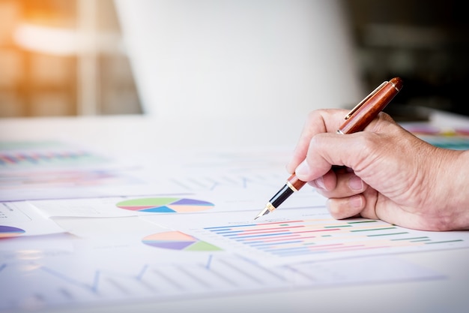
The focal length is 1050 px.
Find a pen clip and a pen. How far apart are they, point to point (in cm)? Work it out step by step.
Pen clip: pixel (365, 100), depth ≈ 68.9 cm
Pen: pixel (347, 127), depth ≈ 69.0 cm
Offset in the image plane ≈ 2.1 cm
Depth offset = 69.0 − 68.9 = 0.1 cm
Distance = √(offset in the image plane² + depth offset²) = √(2.1² + 0.1²) = 2.1 cm
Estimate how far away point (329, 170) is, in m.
0.699
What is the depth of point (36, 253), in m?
0.607
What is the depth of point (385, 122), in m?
0.686
